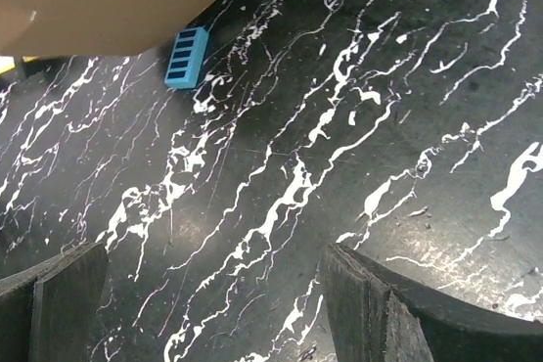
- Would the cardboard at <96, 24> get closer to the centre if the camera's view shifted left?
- yes
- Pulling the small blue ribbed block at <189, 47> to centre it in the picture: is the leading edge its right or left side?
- right
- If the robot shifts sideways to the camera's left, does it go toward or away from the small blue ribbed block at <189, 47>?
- toward
